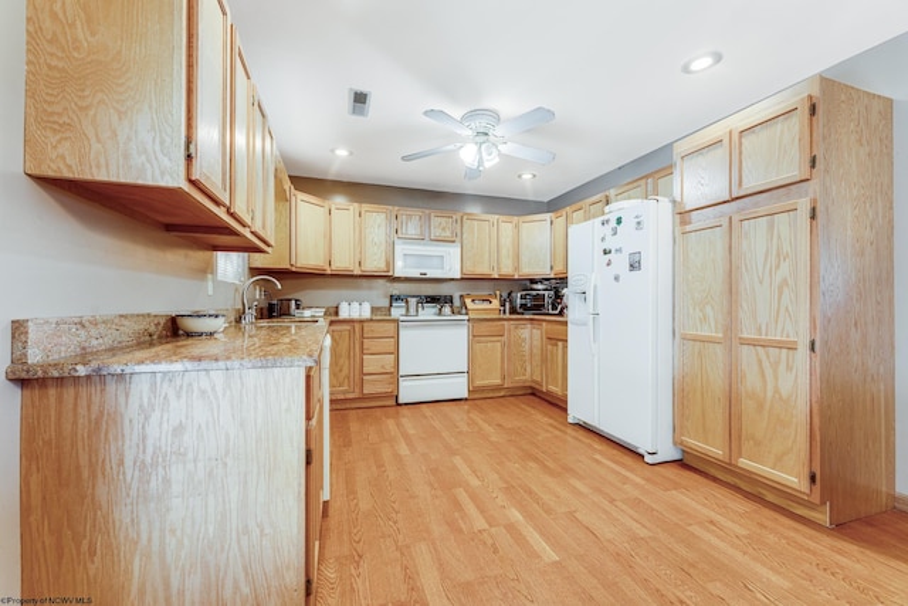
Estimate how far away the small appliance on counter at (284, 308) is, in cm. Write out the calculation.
Edges: (267, 308), (301, 305)
Physical size ≈ 35.1 cm
Apparent size = √((301 − 267)² + (308 − 305)²) = 34 px
Focal length ≈ 380 px
Depth = focal length × physical size ÷ apparent size = 380 × 35.1 ÷ 34 = 392.3 cm
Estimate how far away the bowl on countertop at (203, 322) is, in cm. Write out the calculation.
Edges: (175, 324), (226, 324)
Physical size ≈ 22.7 cm
Apparent size = 226 − 175 = 51 px
Depth = focal length × physical size ÷ apparent size = 380 × 22.7 ÷ 51 = 169.1 cm
